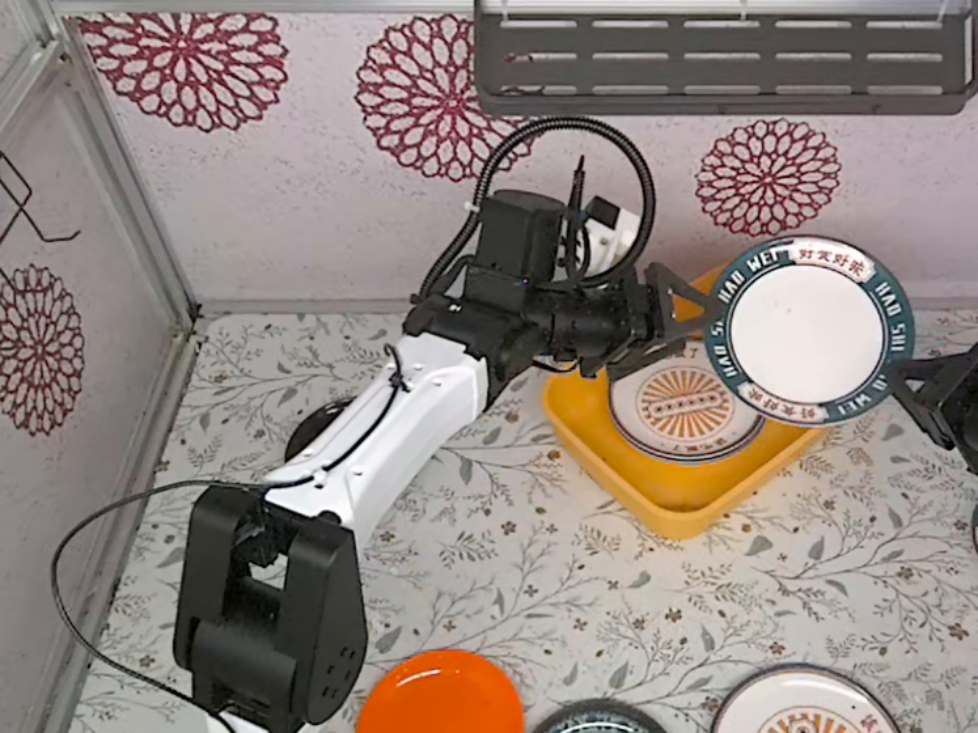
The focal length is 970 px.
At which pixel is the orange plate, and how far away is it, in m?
(437, 732), 0.875 m
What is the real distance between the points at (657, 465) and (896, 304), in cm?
32.8
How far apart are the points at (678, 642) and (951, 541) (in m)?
0.31
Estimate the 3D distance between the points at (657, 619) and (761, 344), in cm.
30.4
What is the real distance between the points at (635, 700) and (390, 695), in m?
0.23
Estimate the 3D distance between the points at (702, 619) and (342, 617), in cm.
50.6
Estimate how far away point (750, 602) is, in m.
0.98
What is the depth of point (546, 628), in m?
0.96
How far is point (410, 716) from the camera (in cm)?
90.0
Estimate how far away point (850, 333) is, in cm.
85.6
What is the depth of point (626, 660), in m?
0.94
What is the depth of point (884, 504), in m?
1.06
